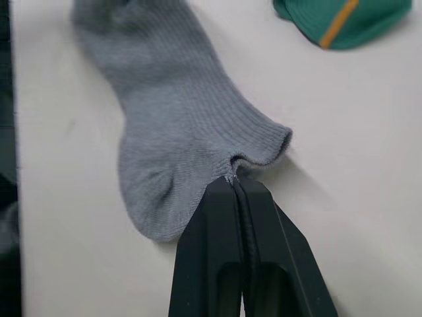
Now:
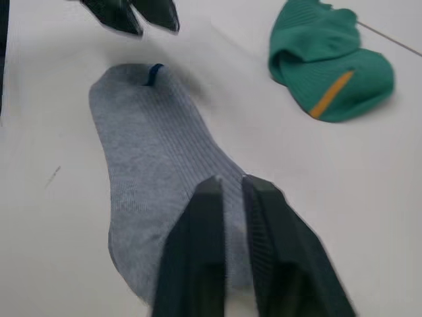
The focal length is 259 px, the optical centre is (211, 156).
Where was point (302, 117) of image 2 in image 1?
[310, 48]
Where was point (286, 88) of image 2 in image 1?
[293, 23]
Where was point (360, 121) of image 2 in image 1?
[373, 47]
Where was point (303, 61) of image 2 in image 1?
out of view
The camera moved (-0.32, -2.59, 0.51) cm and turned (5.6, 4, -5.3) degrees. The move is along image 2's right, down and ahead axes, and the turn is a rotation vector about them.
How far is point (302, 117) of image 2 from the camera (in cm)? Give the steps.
Match in image 1: (310, 48)
Lens distortion: small
Without the rotation = (310, 48) rotated by (-5.6, -4, 5.3) degrees = (295, 87)
Parallax in y = 87 - 117 = -30 px
Pixels from centre = 87 - 156 = -69 px
Depth = (focal length * move down - pixels from centre * move ahead) / parallax = (259 * (-2.59) - (-69) * 0.51) / (-30) = (-670.81 - (-35.19)) / (-30) = -635.62 / (-30) = 21.2 cm
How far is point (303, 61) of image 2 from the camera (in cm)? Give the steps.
Match in image 1: out of view, so can't triangulate
Depth by eye ~ 22.6 cm
